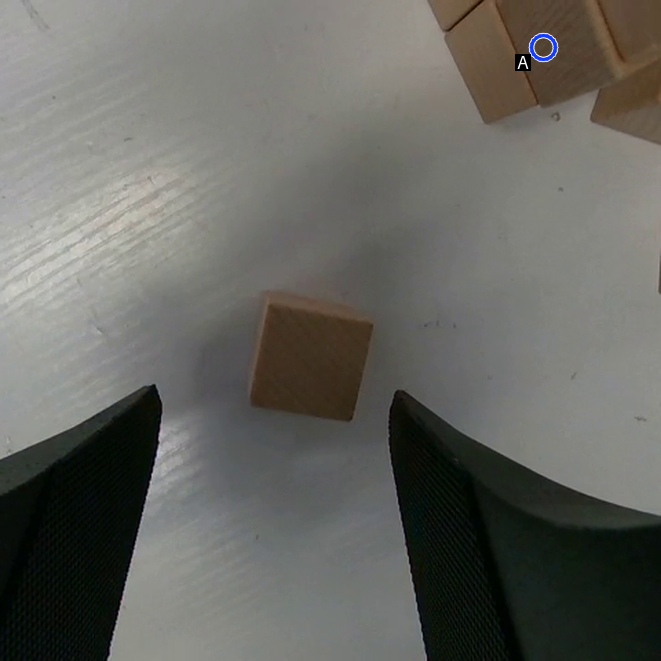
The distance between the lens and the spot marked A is 0.13 metres.
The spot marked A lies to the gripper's right.
